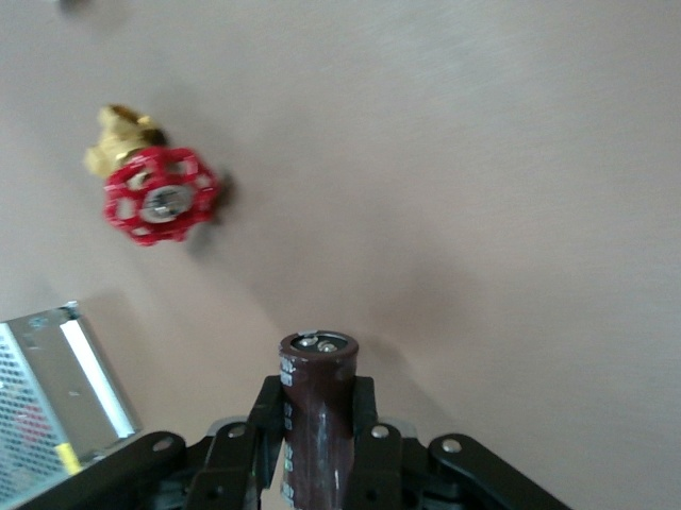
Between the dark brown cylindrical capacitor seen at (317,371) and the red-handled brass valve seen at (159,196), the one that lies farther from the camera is the red-handled brass valve.
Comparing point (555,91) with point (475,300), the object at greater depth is point (475,300).
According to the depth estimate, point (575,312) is sixteen centimetres from the camera.
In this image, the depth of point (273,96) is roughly nineteen centimetres.
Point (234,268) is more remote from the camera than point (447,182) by five centimetres.
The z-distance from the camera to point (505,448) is eighteen centimetres.
